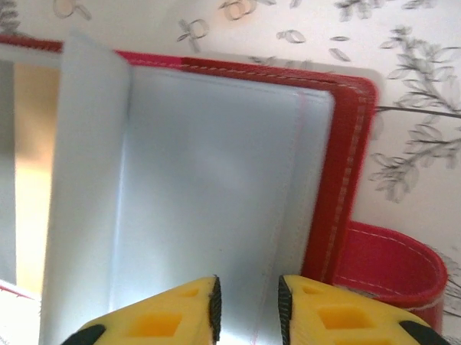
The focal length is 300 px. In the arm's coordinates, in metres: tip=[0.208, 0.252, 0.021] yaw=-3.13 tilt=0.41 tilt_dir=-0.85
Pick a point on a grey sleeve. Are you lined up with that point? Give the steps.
Grey sleeve: at (207, 168)
Where the gripper would land: (255, 281)
Error right in the image ≈ -0.015 m
Error up in the image ≈ 0.037 m
Image right, in the arm's axes = (cos(yaw), sin(yaw)) = (cos(-3.13), sin(-3.13)) = (-1.000, -0.012)
Image up, in the arm's axes = (-sin(yaw), cos(yaw)) = (0.012, -1.000)
Move = error right × image right + error up × image up = -0.015 × (-1.000, -0.012) + 0.037 × (0.012, -1.000) = (0.015, -0.037) m
New position = tip + move = (0.208, 0.252) + (0.015, -0.037) = (0.223, 0.215) m
Length of the move = √(0.015² + (-0.037)²) = 0.040 m
Lined up (within 0.02 m)? 0.040 ≥ 0.02, so no
